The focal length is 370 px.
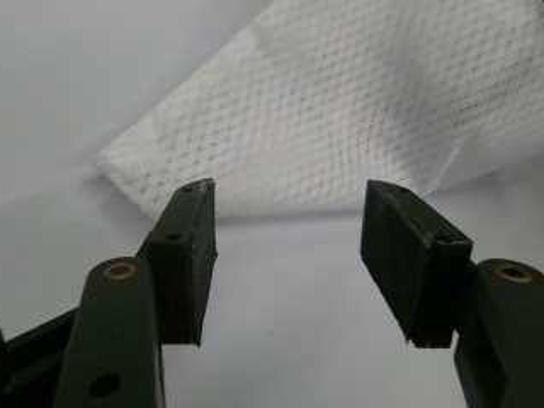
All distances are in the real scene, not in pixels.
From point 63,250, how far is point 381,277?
112mm

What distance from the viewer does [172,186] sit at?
0.159 m

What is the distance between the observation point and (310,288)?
17.4 centimetres

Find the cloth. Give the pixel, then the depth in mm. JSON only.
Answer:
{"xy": [368, 109], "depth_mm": 217}

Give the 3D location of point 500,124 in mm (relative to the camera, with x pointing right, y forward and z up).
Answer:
(131, 218, 46)

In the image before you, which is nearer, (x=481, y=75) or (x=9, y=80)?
(x=9, y=80)

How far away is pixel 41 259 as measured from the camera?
12.9 centimetres

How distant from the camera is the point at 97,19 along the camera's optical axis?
0.183 metres

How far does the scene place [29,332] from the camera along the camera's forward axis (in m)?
0.064

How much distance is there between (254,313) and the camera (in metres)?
0.157

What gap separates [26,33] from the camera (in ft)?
0.532

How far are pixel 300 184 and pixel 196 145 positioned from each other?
0.055 m

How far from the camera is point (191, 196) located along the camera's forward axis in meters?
0.097

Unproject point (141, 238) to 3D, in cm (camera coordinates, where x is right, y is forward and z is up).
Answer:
(-5.3, 14.8, -1.4)

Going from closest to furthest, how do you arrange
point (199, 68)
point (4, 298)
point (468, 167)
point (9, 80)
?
point (4, 298)
point (9, 80)
point (199, 68)
point (468, 167)

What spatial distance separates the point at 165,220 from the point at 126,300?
0.079 ft

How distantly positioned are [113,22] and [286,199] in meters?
0.129

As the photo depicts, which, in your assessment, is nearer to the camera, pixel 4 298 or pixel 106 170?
pixel 4 298
